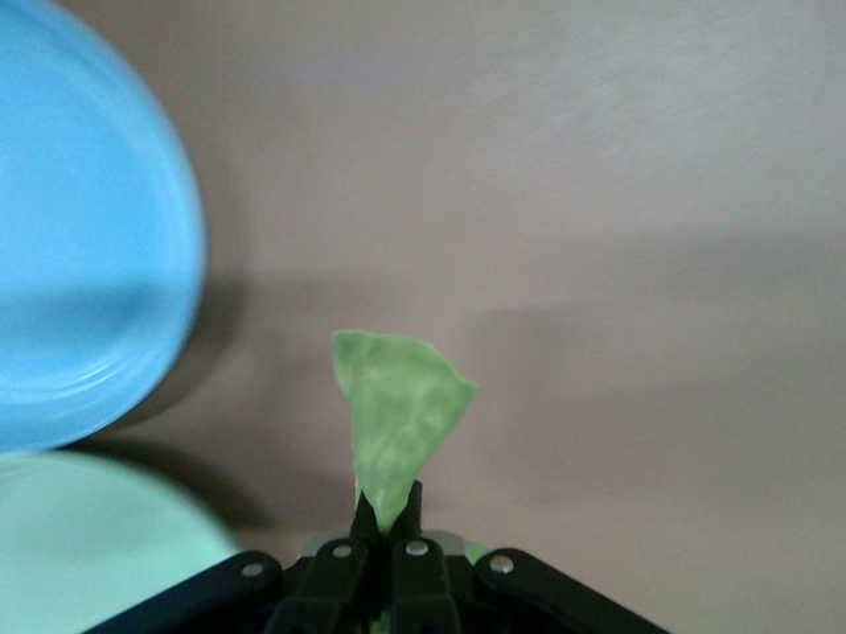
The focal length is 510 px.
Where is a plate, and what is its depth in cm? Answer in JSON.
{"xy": [101, 217], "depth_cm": 22.6}
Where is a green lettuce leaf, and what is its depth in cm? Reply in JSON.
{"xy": [406, 392], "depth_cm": 14.6}
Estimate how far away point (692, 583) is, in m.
0.29
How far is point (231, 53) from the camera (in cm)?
22.2
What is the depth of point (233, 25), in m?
0.22
